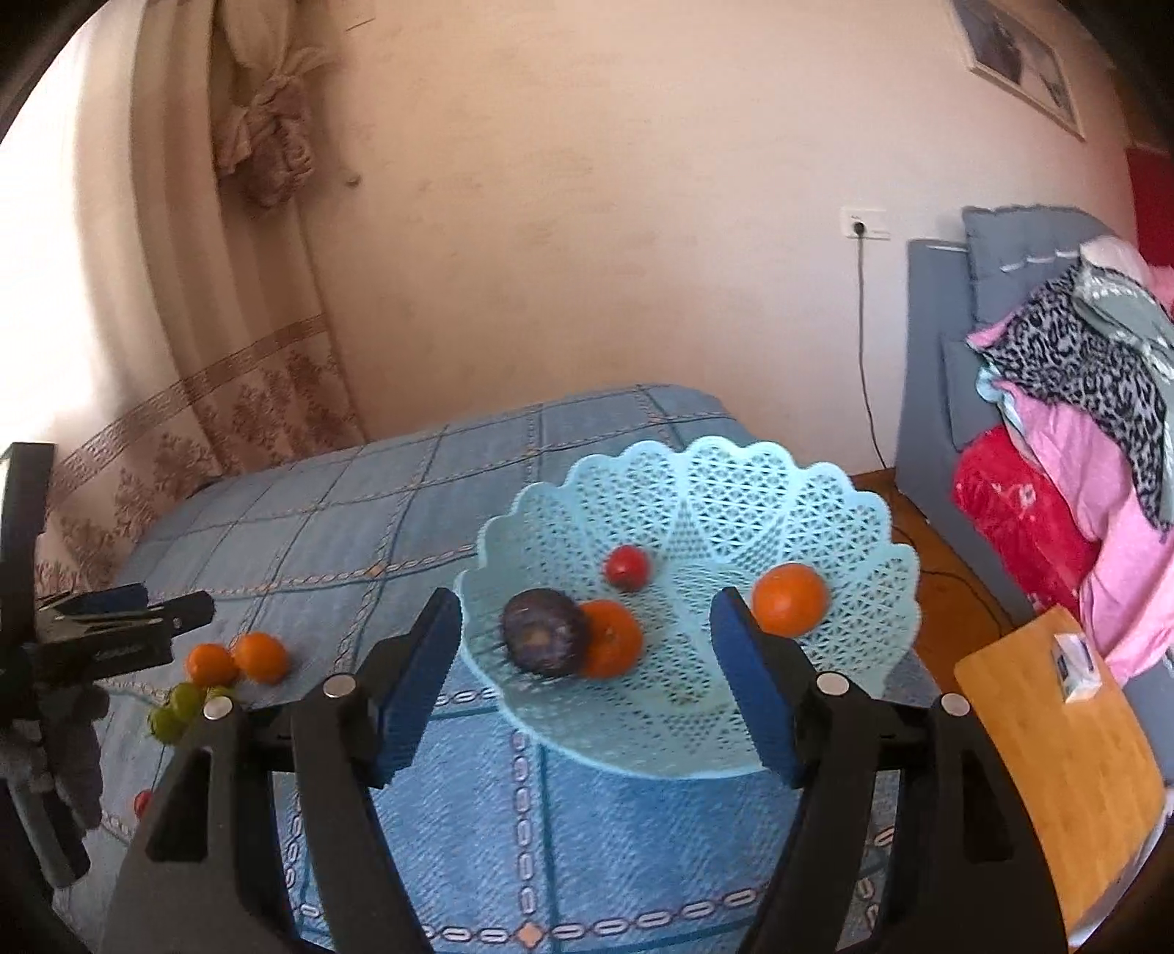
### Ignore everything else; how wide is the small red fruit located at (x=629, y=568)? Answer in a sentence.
The width across the small red fruit located at (x=629, y=568) works out to 1.1 inches.

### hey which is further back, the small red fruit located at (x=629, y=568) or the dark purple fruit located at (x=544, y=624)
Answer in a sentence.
Comparing how far the small red fruit located at (x=629, y=568) and the dark purple fruit located at (x=544, y=624) are from the camera, the farther is the small red fruit.

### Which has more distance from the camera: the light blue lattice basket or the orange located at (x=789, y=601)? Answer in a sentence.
Ranking the orange located at (x=789, y=601) and the light blue lattice basket by depth, the farther comes out as the light blue lattice basket.

